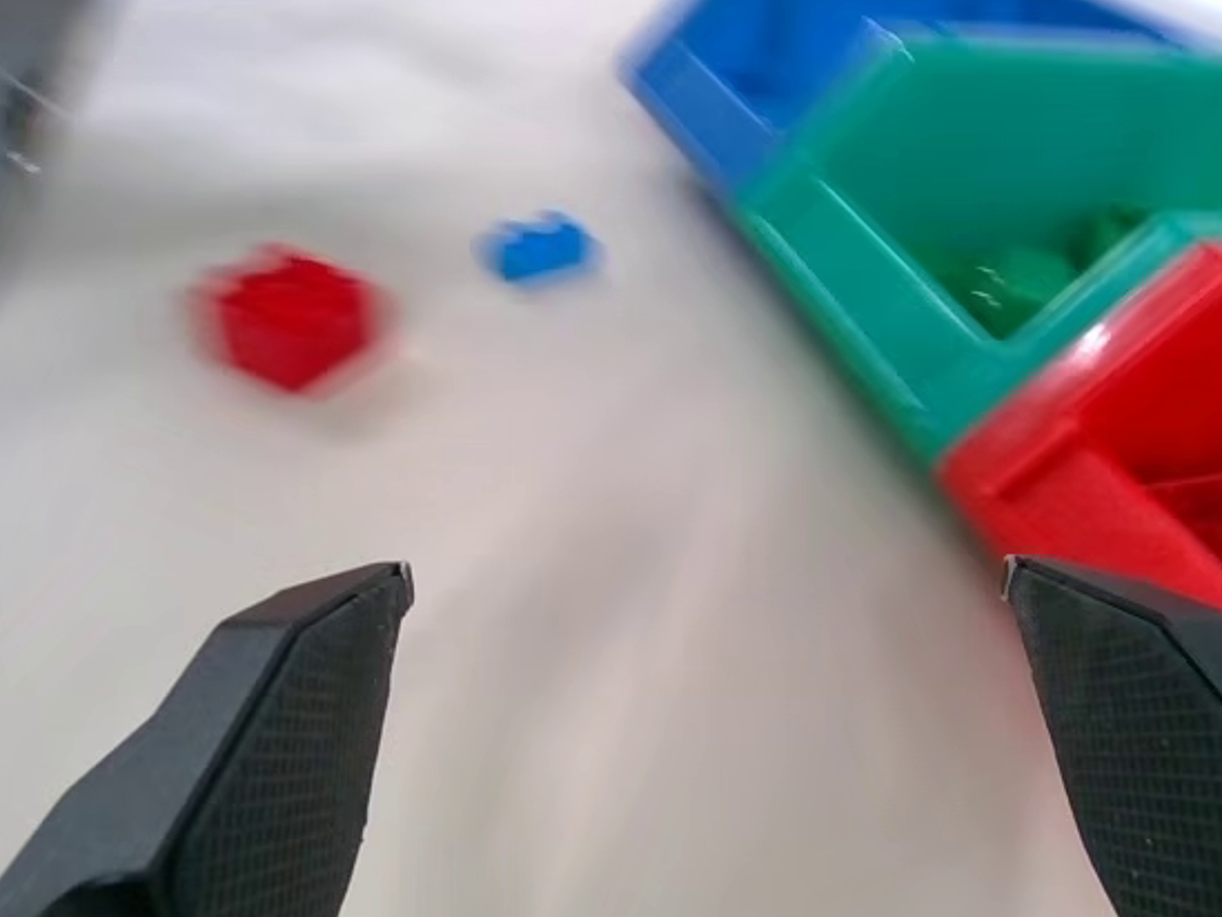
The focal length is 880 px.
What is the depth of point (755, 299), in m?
0.277
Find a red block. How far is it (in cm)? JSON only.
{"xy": [290, 317], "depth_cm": 21.0}
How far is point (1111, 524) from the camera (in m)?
0.162
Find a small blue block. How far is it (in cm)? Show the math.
Pixel: (521, 252)
Edge pixels: (486, 261), (585, 233)
Apparent size = sqrt((585 - 486)^2 + (261 - 233)^2) = 103 px
Physical size ≈ 3.2 cm
Distance = focal length * physical size / apparent size = 880 * 3.2 / 103 = 27.3 cm
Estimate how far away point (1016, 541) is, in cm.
17.2
